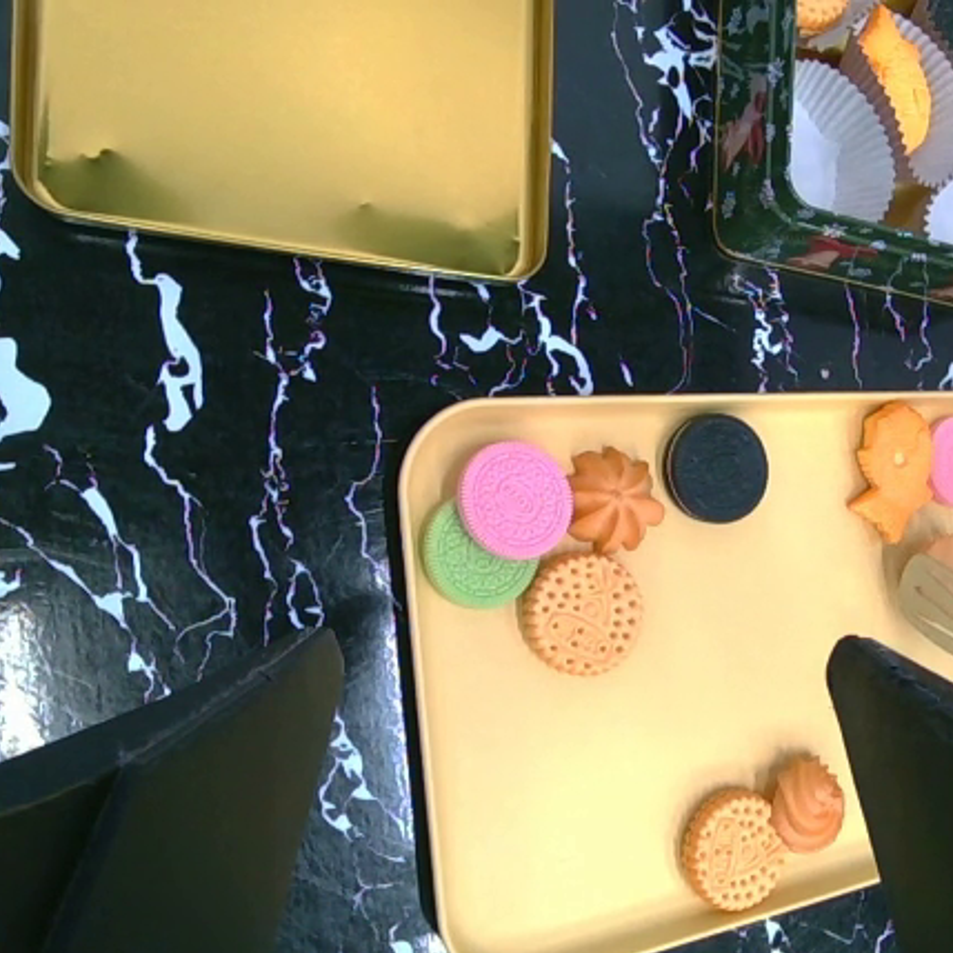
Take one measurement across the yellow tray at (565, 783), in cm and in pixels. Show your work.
Actual size: about 22.0 cm
Edges: (695, 395), (746, 921)
Size in the image = sqrt((746 - 695)^2 + (921 - 395)^2) = 528 px
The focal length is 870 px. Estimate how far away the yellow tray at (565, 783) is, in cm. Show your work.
Distance = focal length * actual size / size in the image = 870 * 22.0 / 528 = 36.2 cm
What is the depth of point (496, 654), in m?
0.328
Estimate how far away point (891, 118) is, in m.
0.371
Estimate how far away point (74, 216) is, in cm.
26.9
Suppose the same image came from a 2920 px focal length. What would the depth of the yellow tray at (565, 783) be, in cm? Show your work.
Distance = focal length * actual size / size in the image = 2920 * 22.0 / 528 = 121.7 cm
